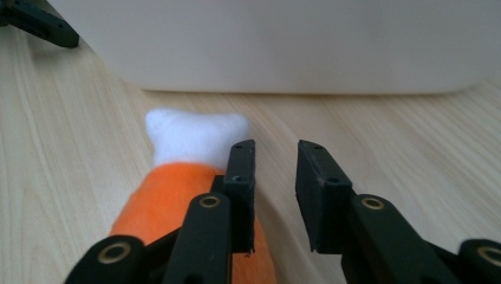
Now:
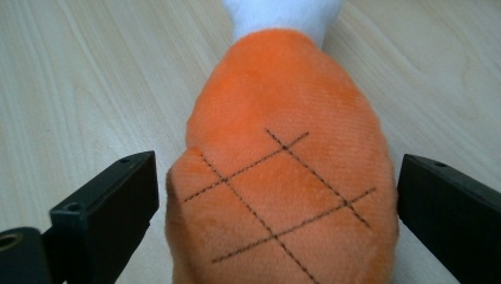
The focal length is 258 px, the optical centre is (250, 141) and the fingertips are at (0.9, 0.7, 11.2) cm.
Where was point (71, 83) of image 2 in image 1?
[22, 186]
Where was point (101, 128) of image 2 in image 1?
[42, 232]
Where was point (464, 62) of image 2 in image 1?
[366, 167]
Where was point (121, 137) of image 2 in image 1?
[59, 243]
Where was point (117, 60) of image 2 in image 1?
[67, 164]
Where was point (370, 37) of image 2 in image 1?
[287, 143]
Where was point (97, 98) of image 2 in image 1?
[43, 202]
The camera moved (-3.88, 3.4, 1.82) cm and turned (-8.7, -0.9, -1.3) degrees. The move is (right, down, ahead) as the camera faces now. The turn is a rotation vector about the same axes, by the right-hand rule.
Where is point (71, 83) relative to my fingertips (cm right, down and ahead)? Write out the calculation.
In image 1: (22, 186)
Lens distortion: small
With the camera's turn undone = (22, 186) rotated by (8.7, 0.9, 1.3) degrees = (32, 141)
Parallax in y = 141 - 83 = 58 px
Pixels from centre = 141 - 141 = 0 px
Depth = (focal length * move down - pixels from centre * move ahead) / parallax = (258 * 3.4 - 0 * 1.82) / 58 = (877.2 - 0) / 58 = 877.2 / 58 = 15.1 cm
Right of the camera: about -10.6 cm
Down from the camera: about -3.5 cm
Offset = (right, down, depth) - fingertips = (-10.6, -3.5, 15.1) - (0.9, 0.7, 11.2) = (-11.5, -4.2, 3.9) cm
Would closing now pinch that exact spot? no
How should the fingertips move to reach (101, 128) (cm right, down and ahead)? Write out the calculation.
In image 1: (42, 232)
Lens distortion: small
With the camera's turn undone = (42, 232) rotated by (8.7, 0.9, 1.3) degrees = (55, 185)
Parallax in y = 185 - 128 = 57 px
Pixels from centre = 185 - 141 = 44 px
Depth = (focal length * move down - pixels from centre * move ahead) / parallax = (258 * 3.4 - 44 * 1.82) / 57 = (877.2 - 80.08) / 57 = 797.12 / 57 = 14.0 cm
Right of the camera = (x - centre x) * depth / focal length = (101 - 250) * 14.0 / 258 = -8.1 cm
Down from the camera = (y - centre y) * depth / focal length = (128 - 141) * 14.0 / 258 = -0.7 cm
Offset = (right, down, depth) - fingertips = (-8.1, -0.7, 14.0) - (0.9, 0.7, 11.2) = (-9.0, -1.4, 2.8) cm
Would closing now pinch that exact spot? no
